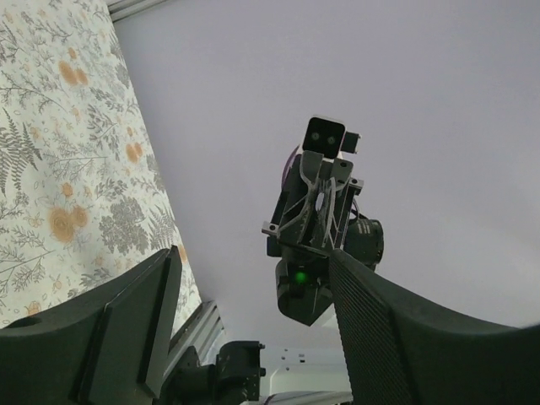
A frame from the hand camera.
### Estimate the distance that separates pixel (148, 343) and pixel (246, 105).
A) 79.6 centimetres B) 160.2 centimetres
A)

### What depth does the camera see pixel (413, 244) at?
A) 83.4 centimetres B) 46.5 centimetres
A)

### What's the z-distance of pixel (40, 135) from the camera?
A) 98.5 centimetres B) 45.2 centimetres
B)

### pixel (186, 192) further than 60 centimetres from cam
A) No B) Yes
B)

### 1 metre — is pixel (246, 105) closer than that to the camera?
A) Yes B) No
A)

